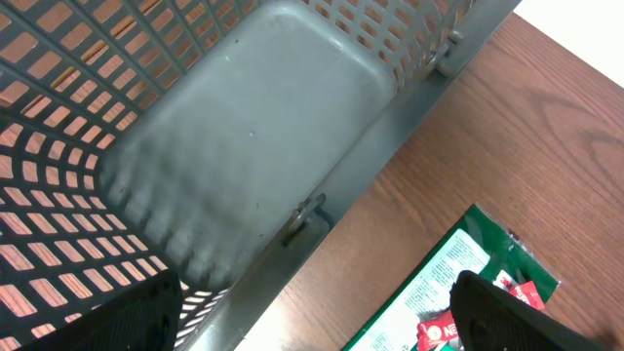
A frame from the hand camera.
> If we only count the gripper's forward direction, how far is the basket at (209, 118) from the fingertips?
34.5 cm
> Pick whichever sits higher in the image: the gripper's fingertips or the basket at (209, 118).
the basket at (209, 118)
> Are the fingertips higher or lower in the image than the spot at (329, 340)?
higher
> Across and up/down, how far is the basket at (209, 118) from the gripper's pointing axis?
left: 14.1 cm, then down: 4.5 cm
